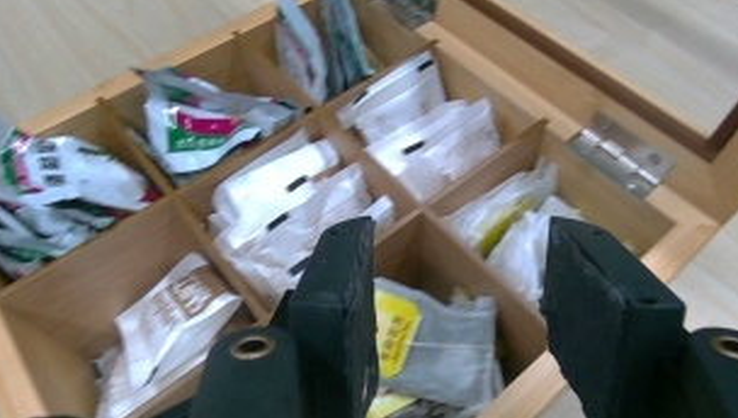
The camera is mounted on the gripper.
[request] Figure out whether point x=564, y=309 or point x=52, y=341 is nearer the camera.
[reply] Point x=564, y=309
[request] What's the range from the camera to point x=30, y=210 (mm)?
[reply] 211 mm
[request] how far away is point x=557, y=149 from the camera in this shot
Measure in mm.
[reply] 221 mm
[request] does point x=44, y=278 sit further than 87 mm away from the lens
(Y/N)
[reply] Y
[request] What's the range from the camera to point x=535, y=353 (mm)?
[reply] 182 mm
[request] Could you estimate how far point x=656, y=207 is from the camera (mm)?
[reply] 194 mm
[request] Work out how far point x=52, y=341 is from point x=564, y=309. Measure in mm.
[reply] 209 mm
